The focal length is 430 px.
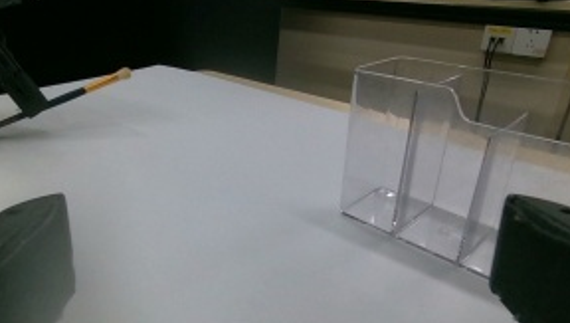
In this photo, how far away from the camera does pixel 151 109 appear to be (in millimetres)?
507

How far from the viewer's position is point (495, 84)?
269mm

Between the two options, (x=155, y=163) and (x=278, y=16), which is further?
(x=278, y=16)

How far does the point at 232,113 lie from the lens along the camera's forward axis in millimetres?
502

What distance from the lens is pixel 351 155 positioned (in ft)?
0.935

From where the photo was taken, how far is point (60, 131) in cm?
42.8

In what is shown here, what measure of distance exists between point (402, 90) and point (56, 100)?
0.346 m

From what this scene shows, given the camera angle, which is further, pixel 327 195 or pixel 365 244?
pixel 327 195

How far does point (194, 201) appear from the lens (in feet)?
1.018

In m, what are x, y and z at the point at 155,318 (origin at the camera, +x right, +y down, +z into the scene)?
(-0.063, 0.077, 0.202)

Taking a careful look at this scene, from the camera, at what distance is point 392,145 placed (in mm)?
261

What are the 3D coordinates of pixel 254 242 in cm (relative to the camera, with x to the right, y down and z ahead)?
(-1.9, 5.1, 26.7)

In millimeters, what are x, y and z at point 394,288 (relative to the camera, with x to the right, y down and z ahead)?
(58, 68, 234)

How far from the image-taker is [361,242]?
274 millimetres

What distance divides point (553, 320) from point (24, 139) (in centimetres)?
45.2

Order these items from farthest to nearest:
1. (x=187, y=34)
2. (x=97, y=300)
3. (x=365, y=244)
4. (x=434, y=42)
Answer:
(x=434, y=42) > (x=187, y=34) > (x=365, y=244) > (x=97, y=300)

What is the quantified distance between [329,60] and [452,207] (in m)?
1.610

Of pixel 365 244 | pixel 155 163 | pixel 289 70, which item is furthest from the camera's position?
pixel 289 70

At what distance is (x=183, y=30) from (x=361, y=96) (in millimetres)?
1137

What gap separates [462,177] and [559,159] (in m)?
0.044

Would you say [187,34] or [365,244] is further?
[187,34]

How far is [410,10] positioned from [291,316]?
3.659ft

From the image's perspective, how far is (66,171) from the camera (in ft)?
1.133
